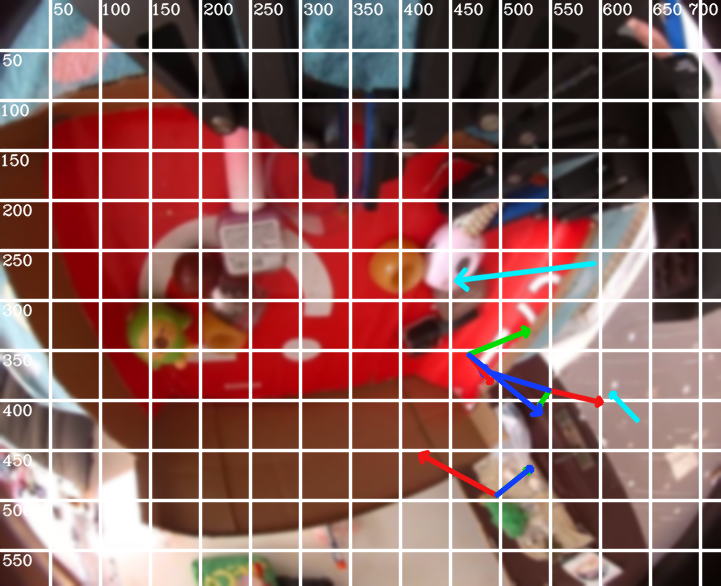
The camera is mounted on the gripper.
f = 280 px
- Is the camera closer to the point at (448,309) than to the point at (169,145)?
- no
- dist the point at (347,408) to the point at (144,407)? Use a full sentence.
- The direct distance between the point at (347,408) and the point at (144,407) works out to 20.6 cm.
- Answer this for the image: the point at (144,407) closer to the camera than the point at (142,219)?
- no
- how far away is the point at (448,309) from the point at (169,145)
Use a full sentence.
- The point at (448,309) lies at a distance from the point at (169,145) of about 22.7 cm.
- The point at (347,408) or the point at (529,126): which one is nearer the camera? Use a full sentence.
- In the comparison between the point at (347,408) and the point at (529,126), the closer to the camera is the point at (529,126).
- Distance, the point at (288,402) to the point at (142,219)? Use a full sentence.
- Taking depth into account, the point at (288,402) and the point at (142,219) are 21.8 cm apart.
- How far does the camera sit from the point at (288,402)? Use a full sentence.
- The photo places the point at (288,402) at a depth of 25.3 cm.
